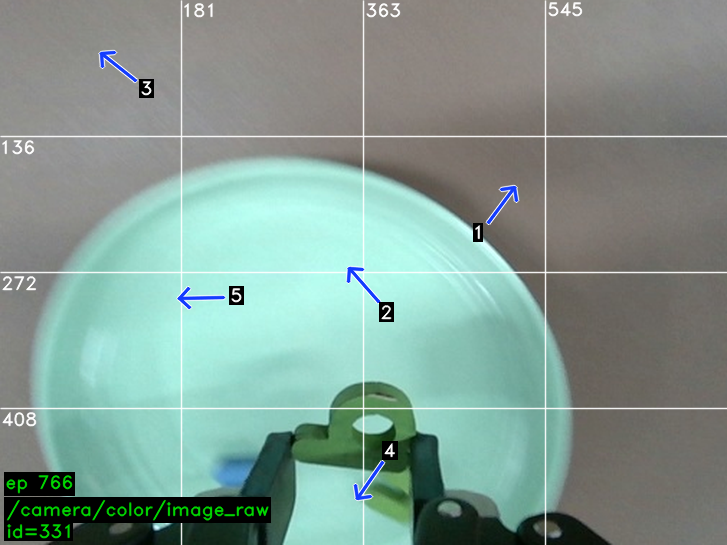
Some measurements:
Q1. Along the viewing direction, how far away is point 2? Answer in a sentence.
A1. That's 0.215 meters.

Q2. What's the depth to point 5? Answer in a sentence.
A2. I'd estimate 0.224 meters.

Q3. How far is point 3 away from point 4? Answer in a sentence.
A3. The distance is about 0.205 meters.

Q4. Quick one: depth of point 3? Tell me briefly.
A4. Close to 0.212 meters.

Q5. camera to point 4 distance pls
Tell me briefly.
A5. 0.240 meters from the camera.

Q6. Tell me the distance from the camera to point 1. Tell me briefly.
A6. 0.209 meters from the camera.

